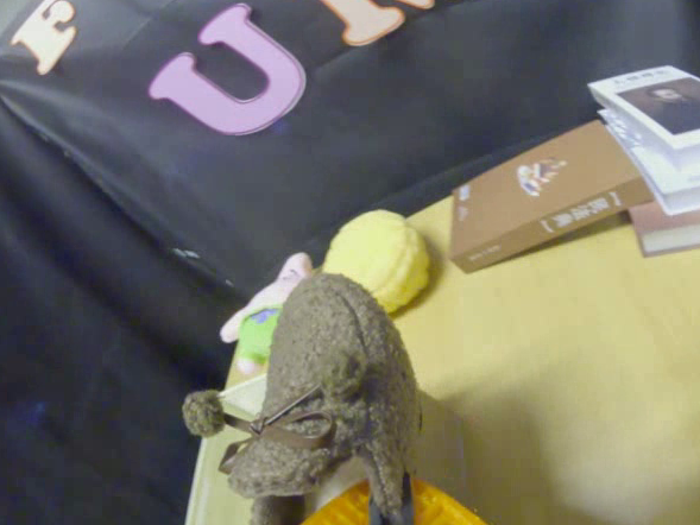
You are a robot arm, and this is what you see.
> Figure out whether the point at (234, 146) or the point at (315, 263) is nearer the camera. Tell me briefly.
The point at (234, 146), by the look of it.
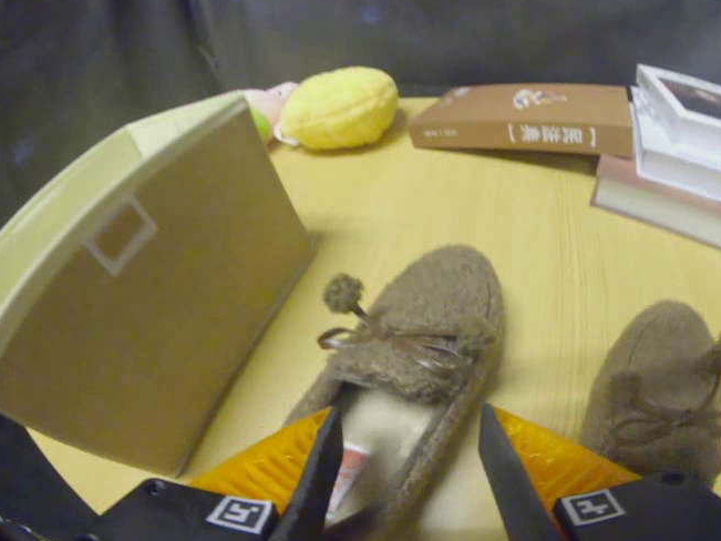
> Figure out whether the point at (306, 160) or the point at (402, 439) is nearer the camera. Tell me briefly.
The point at (402, 439), by the look of it.
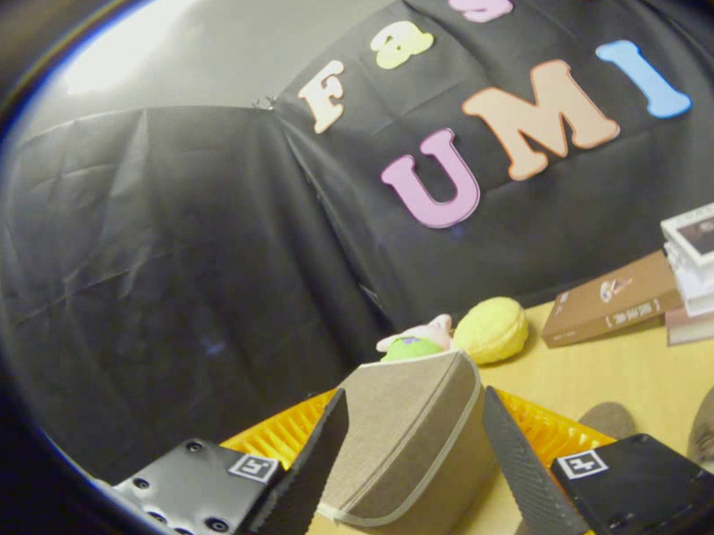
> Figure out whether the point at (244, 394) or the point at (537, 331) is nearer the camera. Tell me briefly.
The point at (537, 331), by the look of it.
